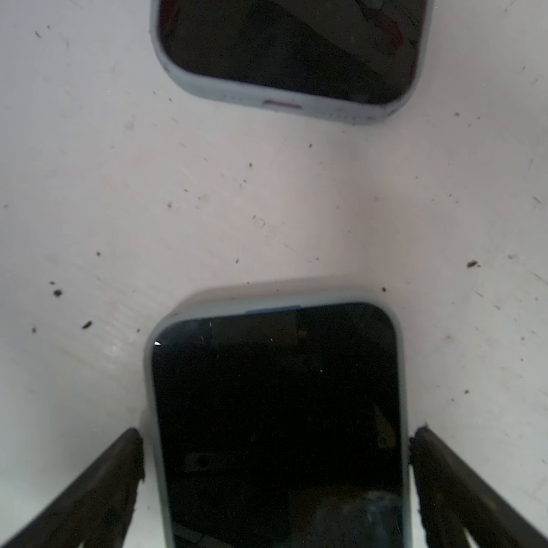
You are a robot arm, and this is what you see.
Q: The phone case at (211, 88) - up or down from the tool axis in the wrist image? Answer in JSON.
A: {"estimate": "up"}
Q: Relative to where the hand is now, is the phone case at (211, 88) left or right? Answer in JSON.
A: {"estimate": "left"}
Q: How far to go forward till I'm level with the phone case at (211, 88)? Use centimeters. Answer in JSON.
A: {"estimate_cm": 3}
